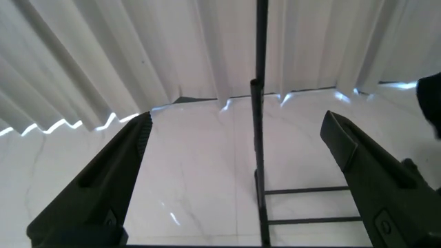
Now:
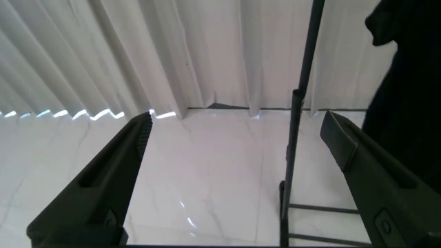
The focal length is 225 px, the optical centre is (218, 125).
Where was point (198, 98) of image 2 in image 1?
[162, 94]
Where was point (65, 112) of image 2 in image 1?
[11, 129]
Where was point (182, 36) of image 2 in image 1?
[133, 30]
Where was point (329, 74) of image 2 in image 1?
[290, 55]
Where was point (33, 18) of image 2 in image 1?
out of view
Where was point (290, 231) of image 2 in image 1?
[269, 219]
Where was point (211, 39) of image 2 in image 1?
[164, 31]
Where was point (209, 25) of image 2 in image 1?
[160, 16]
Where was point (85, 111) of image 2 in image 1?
[35, 126]
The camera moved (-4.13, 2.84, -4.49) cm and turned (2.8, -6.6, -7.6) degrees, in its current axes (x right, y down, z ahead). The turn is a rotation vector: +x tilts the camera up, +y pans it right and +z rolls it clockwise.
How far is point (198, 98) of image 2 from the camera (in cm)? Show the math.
Same point in image 1: (162, 94)
Lens distortion: small
Without the rotation = (162, 94) rotated by (-2.8, 6.6, 7.6) degrees = (193, 100)
Parallax in x = 193 - 198 = -5 px, too small to triangulate
Estimated depth ~ 165.3 cm
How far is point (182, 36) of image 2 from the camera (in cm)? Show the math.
Same point in image 1: (133, 30)
Lens distortion: small
Without the rotation = (133, 30) rotated by (-2.8, 6.6, 7.6) degrees = (175, 37)
Parallax in x = 175 - 182 = -7 px, too small to triangulate
Estimated depth ~ 132.4 cm
